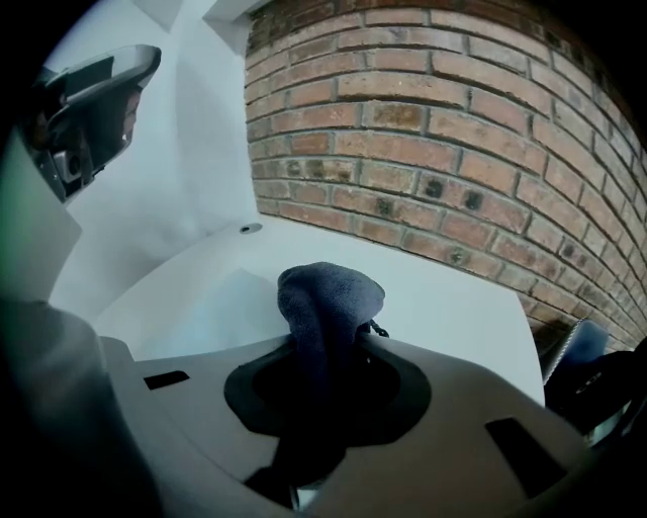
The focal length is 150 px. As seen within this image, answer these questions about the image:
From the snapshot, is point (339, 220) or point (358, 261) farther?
point (339, 220)

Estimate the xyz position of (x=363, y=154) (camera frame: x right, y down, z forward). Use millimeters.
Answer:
(70, -206, 262)

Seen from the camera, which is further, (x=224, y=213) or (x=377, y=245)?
(x=224, y=213)

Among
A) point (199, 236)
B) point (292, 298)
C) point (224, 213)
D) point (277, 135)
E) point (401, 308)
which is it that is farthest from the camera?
point (224, 213)

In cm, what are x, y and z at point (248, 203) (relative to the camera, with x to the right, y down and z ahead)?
(-26.8, -18.5, 46.4)

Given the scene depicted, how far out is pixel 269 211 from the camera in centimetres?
47.5

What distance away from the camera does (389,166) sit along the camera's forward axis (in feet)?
0.826

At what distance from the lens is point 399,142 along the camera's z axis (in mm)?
220

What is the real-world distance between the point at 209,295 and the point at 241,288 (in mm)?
57

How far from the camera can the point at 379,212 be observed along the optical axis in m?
0.310

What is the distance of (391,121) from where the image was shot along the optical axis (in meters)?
0.205

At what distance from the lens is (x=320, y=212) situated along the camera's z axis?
1.255 feet

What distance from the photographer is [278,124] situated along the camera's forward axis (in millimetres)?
301

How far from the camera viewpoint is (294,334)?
8.6 cm

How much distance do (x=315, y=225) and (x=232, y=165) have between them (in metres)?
0.315

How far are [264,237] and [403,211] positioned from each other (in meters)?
0.329

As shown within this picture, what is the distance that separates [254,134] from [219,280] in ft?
1.360
